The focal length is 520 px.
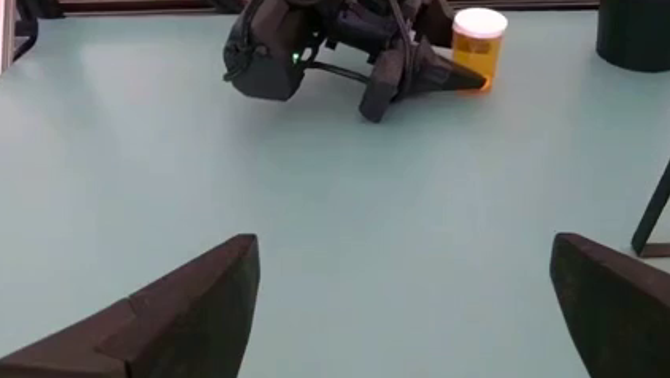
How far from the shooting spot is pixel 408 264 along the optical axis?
0.310m

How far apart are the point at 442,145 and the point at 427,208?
75mm

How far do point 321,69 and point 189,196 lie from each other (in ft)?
0.571

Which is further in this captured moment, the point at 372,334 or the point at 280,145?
the point at 280,145

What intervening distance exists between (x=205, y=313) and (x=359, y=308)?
216 millimetres

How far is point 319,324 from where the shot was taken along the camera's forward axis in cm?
28.1

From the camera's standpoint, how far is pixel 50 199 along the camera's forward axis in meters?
0.365

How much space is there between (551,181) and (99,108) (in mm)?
378

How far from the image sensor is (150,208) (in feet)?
1.162

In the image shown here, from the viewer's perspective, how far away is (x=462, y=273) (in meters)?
0.302

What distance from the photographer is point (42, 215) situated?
35.2cm

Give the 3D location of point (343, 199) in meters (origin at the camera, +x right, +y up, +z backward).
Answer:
(0.006, -0.007, -0.355)

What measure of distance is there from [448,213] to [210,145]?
0.632ft

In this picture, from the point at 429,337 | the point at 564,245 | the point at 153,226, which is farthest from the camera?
the point at 153,226

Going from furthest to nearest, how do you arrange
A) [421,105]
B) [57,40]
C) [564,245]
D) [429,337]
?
[57,40] → [421,105] → [429,337] → [564,245]

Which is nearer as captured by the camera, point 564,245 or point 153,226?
point 564,245

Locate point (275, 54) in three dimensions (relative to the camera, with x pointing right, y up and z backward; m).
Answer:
(-0.043, 0.097, -0.370)

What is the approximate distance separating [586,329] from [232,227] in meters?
0.270

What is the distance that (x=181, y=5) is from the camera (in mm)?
614

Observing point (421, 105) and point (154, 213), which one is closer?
point (154, 213)

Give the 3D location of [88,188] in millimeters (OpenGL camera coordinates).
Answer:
(-175, 1, -372)

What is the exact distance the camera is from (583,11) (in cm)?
58.8

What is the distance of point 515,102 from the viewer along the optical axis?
441mm
